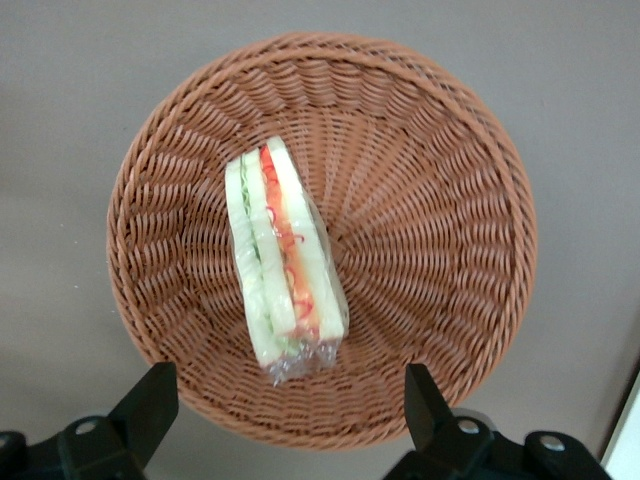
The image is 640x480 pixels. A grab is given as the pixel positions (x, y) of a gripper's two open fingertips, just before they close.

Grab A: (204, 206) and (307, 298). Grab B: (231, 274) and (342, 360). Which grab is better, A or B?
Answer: B

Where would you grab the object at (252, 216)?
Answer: [[227, 321], [355, 252]]

